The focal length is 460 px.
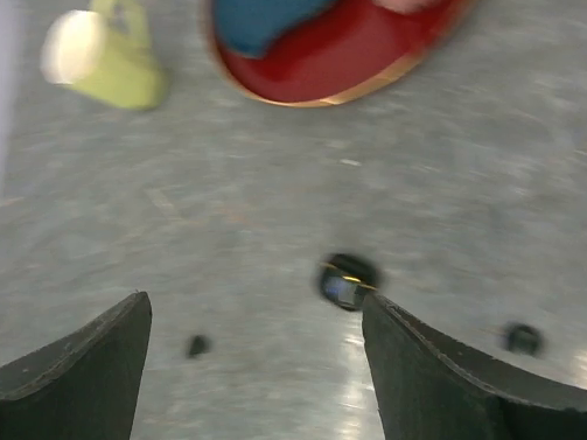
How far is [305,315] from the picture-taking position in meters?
0.432

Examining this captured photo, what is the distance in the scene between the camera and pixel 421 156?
41.0cm

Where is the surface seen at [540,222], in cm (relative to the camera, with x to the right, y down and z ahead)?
(18.8, 0.2, 36.0)

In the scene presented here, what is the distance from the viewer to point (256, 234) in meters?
0.472

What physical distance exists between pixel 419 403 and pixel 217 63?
464 mm

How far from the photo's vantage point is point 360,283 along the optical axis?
0.391 meters

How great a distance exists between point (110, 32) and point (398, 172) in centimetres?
33.3

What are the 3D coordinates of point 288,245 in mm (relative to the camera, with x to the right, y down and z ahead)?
(-5, 26, 452)

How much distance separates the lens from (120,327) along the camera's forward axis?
0.373ft

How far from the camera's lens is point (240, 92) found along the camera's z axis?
513mm

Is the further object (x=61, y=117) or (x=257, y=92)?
(x=61, y=117)

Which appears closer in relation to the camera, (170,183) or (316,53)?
(316,53)

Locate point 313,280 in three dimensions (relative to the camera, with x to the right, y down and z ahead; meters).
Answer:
(0.018, 0.058, 0.434)

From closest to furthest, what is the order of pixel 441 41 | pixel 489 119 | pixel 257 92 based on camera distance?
pixel 489 119
pixel 441 41
pixel 257 92

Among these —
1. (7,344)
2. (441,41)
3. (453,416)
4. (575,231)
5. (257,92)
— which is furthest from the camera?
(7,344)

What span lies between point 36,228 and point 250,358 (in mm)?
406

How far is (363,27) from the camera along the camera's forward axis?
45.0cm

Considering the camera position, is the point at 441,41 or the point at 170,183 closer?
the point at 441,41

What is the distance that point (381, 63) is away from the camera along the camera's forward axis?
1.428 ft

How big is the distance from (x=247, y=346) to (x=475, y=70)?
0.327 metres

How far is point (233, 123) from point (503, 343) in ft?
1.120

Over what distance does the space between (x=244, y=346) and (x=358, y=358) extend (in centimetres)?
12.0

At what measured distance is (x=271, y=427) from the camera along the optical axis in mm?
427
